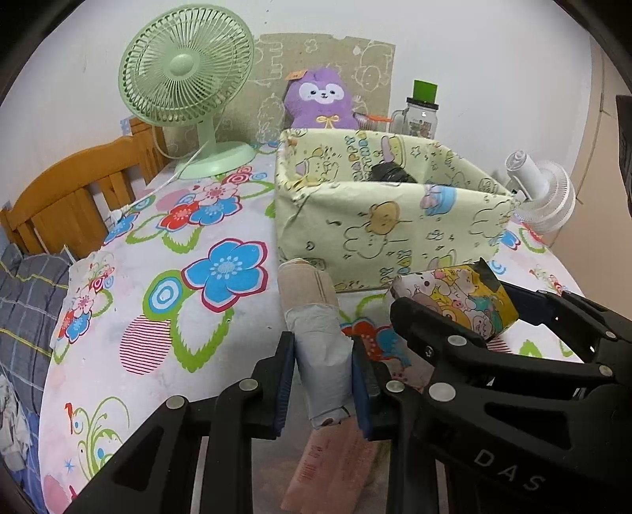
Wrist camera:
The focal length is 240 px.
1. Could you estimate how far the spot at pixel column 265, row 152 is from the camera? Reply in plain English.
46.2 cm or so.
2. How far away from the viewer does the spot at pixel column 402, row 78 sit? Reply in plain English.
About 43.0 cm.
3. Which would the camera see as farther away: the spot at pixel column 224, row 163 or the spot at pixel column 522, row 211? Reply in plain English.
The spot at pixel column 522, row 211 is further away.
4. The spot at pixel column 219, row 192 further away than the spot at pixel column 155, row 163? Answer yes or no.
No
